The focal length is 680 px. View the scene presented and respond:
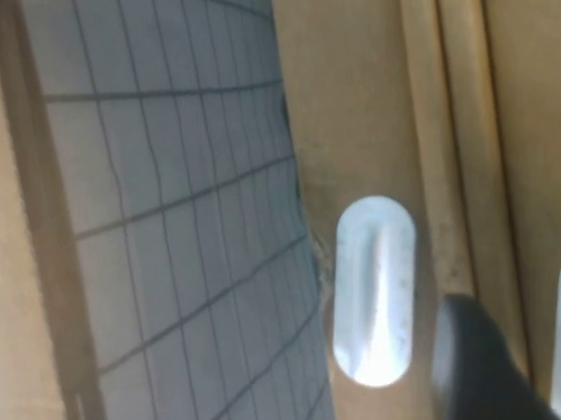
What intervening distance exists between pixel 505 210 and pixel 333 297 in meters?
0.04

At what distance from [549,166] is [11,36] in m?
0.13

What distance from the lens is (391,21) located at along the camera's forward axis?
13.0cm

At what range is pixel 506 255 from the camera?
128mm

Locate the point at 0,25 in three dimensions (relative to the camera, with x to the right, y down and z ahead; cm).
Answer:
(-7.1, -4.7, 17.5)

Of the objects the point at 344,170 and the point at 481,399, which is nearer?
the point at 481,399

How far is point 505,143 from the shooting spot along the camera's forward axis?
0.419 feet

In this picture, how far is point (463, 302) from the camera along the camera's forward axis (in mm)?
111

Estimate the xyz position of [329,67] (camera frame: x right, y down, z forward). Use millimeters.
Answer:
(10, -29, 137)

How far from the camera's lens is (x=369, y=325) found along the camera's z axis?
0.450ft

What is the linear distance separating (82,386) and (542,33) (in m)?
0.14

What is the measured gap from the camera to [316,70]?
0.14 metres

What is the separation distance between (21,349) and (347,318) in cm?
9.5

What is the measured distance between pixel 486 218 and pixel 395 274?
0.068 ft

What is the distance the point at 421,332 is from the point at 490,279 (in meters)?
0.02

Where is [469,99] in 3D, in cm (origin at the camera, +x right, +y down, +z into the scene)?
(3.5, -2.0, 12.6)

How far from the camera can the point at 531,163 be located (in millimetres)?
126

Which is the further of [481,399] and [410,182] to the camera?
[410,182]

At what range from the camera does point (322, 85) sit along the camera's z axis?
138 millimetres

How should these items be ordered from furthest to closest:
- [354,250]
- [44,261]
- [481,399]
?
[44,261], [354,250], [481,399]

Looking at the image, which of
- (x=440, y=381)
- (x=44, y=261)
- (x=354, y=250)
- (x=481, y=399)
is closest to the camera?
(x=481, y=399)

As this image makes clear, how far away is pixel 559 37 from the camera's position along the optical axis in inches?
4.75
